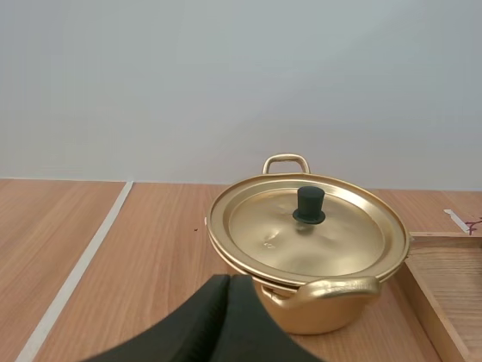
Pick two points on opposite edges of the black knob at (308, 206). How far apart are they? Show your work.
True size: about 3.1 cm
Edge pixels: (308, 186), (308, 223)
Apparent size = 223 - 186 = 37 px
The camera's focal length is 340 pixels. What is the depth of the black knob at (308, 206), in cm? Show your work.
Distance from the camera = focal length * true size / apparent size = 340 * 3.1 / 37 = 28.5 cm
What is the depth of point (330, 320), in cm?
25.4
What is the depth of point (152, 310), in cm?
28.2
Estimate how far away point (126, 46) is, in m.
0.39
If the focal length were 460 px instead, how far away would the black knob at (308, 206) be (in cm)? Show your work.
Distance from the camera = focal length * true size / apparent size = 460 * 3.1 / 37 = 38.5 cm
